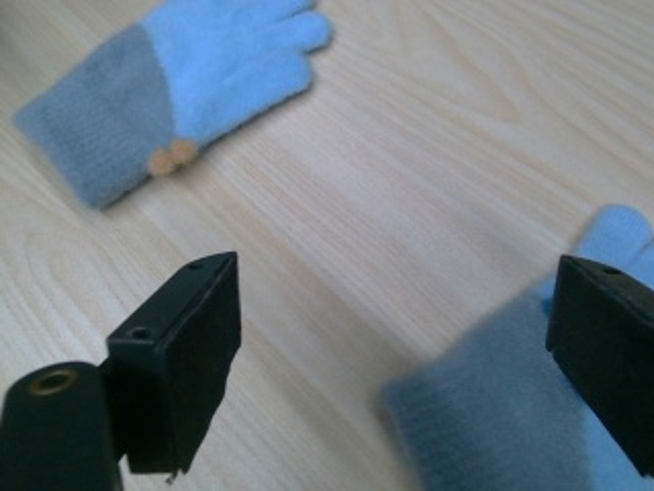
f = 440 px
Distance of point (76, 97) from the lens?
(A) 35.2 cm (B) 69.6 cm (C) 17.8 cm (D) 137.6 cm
C
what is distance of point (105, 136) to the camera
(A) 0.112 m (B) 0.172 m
B
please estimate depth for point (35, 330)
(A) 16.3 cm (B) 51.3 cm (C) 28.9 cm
A
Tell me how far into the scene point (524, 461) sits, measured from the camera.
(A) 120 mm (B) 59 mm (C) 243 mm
A
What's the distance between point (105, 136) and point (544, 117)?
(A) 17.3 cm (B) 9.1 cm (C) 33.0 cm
A
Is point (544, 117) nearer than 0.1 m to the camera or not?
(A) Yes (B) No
B
